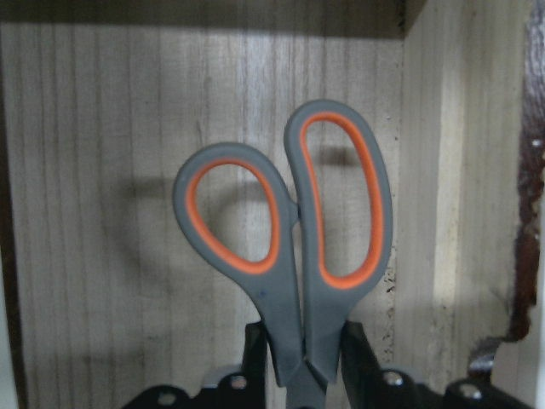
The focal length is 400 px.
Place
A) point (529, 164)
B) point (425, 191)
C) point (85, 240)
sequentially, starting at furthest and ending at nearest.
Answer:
1. point (85, 240)
2. point (425, 191)
3. point (529, 164)

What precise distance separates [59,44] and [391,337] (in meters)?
0.203

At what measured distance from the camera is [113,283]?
7.17 inches

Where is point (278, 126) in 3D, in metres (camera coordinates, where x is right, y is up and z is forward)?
(0.002, 0.036, 0.179)

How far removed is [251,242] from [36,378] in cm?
12.1

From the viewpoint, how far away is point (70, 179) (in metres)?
0.178

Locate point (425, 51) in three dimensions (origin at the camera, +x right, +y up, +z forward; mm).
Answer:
(61, 62, 157)

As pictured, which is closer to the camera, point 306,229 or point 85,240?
point 306,229

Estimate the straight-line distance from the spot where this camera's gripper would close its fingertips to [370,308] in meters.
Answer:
0.046

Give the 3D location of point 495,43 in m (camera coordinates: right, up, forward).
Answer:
(0.071, 0.052, 0.126)

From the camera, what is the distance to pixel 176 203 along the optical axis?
0.132 meters

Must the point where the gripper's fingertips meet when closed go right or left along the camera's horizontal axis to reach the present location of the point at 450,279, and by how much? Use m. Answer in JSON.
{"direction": "right", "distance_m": 0.055}

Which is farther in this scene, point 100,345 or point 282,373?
point 100,345

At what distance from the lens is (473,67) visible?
5.38 inches

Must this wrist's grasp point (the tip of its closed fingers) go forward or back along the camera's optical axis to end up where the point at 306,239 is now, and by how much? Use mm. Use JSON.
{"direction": "back", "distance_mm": 22}

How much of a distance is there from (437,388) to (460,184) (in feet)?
0.275

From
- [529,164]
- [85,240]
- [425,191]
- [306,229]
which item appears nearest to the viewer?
[529,164]

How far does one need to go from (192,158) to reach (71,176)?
3.10 inches

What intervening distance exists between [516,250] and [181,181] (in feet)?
0.351

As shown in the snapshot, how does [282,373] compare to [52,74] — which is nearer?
[282,373]

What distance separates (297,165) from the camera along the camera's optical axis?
0.446 feet

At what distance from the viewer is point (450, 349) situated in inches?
5.99

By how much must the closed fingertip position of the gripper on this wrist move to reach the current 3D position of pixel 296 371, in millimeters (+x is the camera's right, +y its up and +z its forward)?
(-4, -2, -17)

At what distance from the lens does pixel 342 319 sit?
0.142m

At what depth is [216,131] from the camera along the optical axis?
0.178 metres

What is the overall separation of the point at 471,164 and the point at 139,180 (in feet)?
0.446

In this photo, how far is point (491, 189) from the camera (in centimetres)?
12.8
